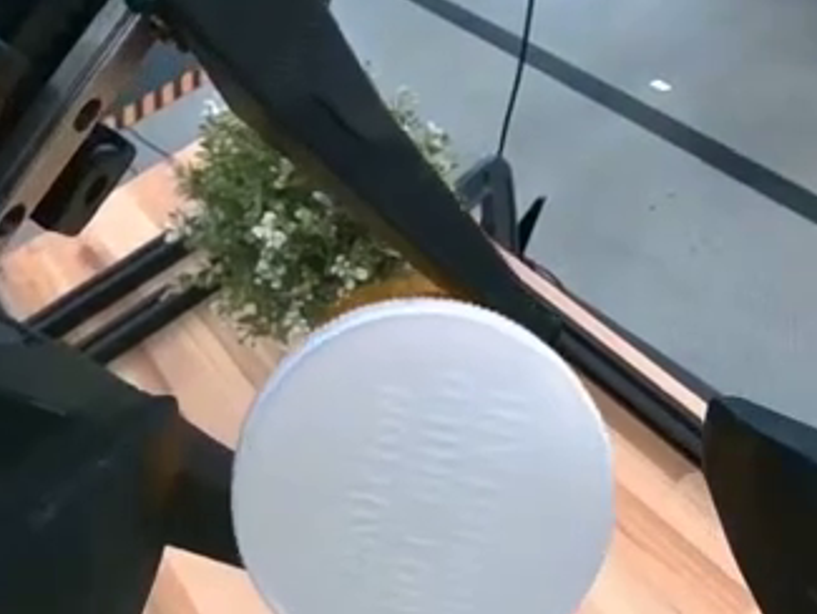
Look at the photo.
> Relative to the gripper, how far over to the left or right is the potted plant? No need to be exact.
left by 6 cm
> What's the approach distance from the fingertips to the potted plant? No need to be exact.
35 cm
